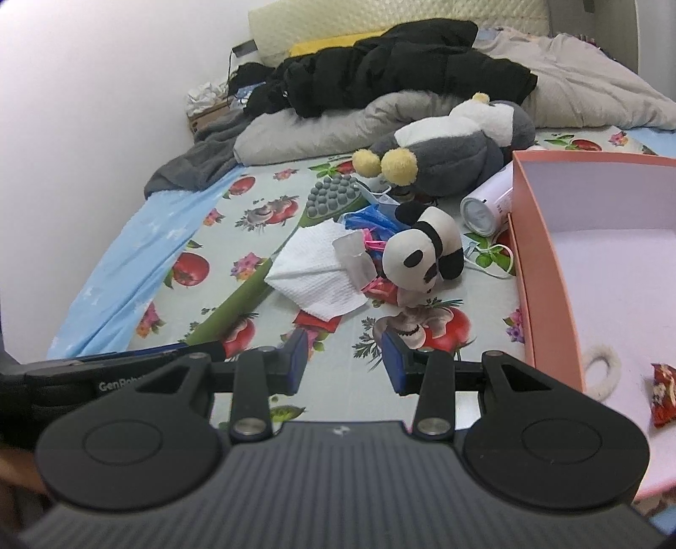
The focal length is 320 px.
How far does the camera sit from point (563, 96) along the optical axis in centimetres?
48.1

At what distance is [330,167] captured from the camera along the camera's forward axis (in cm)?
61.4

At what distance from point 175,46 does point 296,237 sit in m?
1.860

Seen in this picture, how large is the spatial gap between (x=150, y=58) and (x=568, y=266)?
2000 mm

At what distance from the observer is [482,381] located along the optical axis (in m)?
0.089

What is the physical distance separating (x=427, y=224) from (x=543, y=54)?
36.43 inches

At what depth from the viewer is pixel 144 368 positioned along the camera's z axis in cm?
13.2

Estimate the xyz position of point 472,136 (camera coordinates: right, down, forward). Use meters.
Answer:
(0.184, -0.178, 0.392)

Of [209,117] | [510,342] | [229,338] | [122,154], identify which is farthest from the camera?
[209,117]

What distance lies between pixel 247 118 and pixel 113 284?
0.703 m

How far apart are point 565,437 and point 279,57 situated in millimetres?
2109

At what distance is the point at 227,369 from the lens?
0.097 metres

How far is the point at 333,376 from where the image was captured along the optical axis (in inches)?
12.02

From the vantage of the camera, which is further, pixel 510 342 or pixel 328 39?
pixel 328 39

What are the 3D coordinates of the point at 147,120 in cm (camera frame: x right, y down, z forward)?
(-106.0, -77.5, 133.7)

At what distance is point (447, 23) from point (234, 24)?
1594mm

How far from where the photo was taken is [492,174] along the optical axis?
41.1cm

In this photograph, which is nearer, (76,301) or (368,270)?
(368,270)

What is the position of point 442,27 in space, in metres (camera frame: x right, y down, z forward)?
(0.289, -0.679, 0.684)

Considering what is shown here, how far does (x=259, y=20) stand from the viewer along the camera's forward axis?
4.880ft

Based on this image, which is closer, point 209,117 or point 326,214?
point 326,214

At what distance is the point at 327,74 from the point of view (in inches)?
25.23

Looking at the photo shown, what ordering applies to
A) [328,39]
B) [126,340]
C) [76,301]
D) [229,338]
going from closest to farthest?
1. [229,338]
2. [126,340]
3. [76,301]
4. [328,39]
